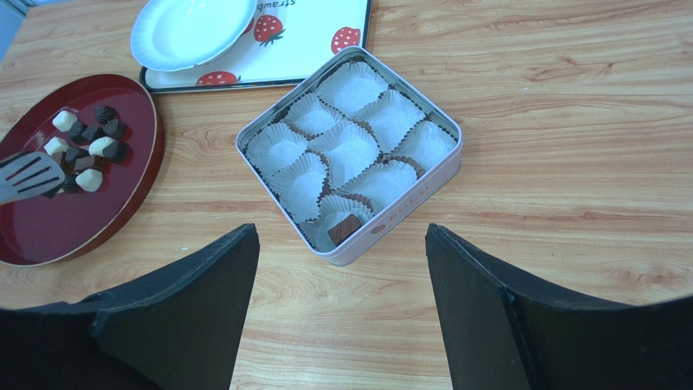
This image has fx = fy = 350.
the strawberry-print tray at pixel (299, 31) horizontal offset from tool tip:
Left 2.4 in
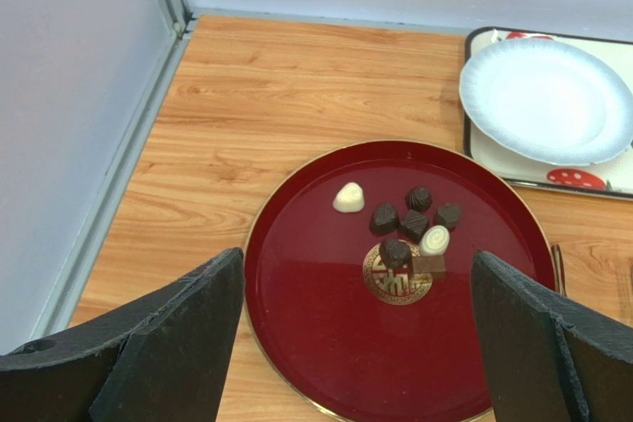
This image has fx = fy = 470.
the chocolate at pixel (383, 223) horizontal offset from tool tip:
Right 0.9 in
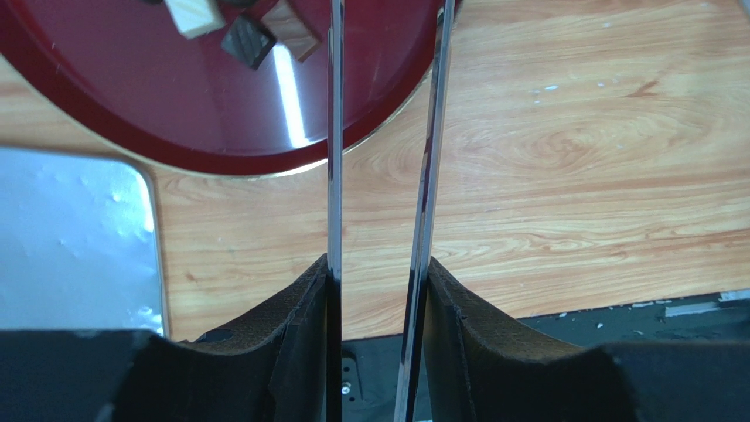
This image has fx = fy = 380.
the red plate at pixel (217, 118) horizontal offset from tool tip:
Left 4.6 in
